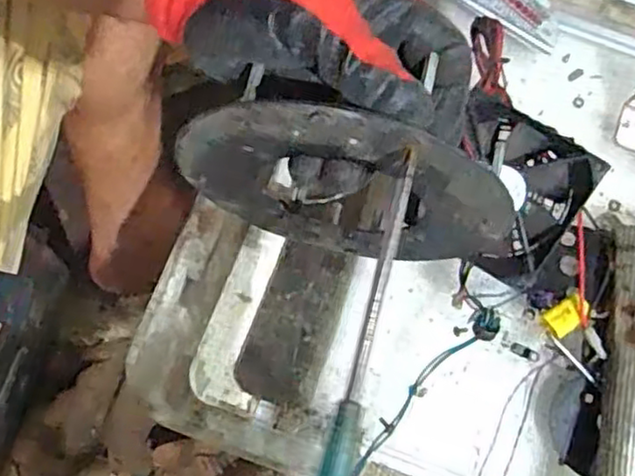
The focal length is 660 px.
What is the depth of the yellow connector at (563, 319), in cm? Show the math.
Edge pixels: (541, 322), (577, 298)
Physical size ≈ 2.7 cm
Size in the image = √((577 − 541)² + (322 − 298)²) = 43 px
Distance = focal length × physical size ÷ size in the image = 660 × 2.7 ÷ 43 = 41.4 cm
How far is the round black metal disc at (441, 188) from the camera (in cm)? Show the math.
Edge pixels: (176, 144), (514, 216)
Physical size ≈ 18.2 cm
Size in the image = √((514 − 176)² + (216 − 144)²) = 346 px
Distance = focal length × physical size ÷ size in the image = 660 × 18.2 ÷ 346 = 34.7 cm
